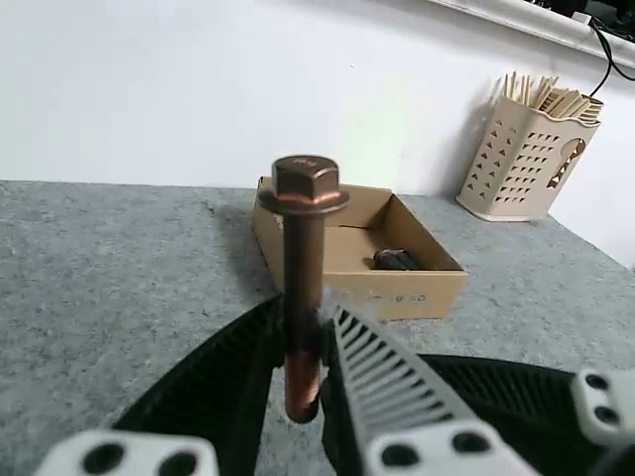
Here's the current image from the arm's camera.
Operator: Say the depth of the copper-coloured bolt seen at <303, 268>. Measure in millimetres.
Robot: 106 millimetres
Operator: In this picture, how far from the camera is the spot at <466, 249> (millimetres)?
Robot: 533 millimetres
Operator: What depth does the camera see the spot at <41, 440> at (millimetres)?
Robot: 216 millimetres
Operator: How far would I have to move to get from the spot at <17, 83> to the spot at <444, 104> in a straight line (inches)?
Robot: 18.7 inches
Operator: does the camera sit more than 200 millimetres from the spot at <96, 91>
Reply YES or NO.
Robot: YES
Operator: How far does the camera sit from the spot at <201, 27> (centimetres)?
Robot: 41.3 centimetres
